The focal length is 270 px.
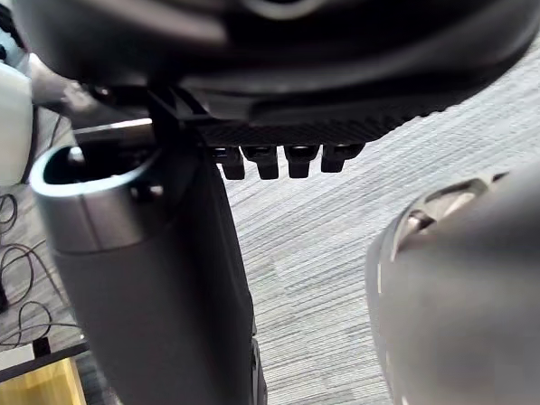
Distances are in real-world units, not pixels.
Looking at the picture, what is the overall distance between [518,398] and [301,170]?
0.12 meters

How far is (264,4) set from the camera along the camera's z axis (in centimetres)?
4.3

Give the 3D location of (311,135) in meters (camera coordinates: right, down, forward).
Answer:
(0.011, -0.017, 0.071)

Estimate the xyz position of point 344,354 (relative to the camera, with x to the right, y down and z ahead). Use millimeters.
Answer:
(147, 301, 531)

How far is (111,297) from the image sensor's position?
45 mm

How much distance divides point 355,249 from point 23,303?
3.630ft

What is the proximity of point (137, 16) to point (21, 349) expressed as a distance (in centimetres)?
105.1

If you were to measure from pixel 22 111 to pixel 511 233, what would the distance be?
4.255 ft

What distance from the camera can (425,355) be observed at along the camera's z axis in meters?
0.13

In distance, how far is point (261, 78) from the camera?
1.84 inches

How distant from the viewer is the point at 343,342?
53.4 cm

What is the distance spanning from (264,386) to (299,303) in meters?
0.50

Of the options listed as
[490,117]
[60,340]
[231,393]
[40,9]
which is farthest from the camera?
[60,340]

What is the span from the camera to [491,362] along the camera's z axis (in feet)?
0.33

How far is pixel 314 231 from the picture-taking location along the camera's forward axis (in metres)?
0.57

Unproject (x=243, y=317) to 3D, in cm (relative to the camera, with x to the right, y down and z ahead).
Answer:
(-0.7, 2.9, 6.8)

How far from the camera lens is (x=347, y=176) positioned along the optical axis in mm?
556

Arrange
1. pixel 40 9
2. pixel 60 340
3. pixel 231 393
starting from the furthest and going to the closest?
1. pixel 60 340
2. pixel 231 393
3. pixel 40 9

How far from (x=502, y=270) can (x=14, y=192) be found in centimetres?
134.1

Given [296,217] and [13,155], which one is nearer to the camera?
[296,217]

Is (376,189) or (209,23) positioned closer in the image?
(209,23)

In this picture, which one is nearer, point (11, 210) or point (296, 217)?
point (296, 217)

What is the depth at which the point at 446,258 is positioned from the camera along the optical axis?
15.3cm
